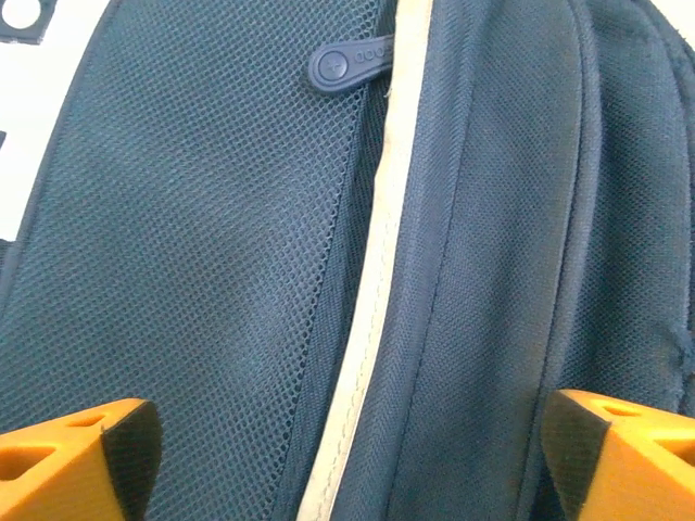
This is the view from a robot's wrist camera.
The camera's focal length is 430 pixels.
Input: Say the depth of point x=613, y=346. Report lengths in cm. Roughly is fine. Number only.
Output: 10
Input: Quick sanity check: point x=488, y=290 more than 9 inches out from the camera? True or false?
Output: false
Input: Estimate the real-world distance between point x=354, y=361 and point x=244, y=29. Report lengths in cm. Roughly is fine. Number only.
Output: 10
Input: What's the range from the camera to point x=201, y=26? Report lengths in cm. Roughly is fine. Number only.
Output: 13
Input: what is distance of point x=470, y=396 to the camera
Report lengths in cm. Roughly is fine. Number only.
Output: 11
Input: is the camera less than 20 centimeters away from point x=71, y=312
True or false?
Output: true
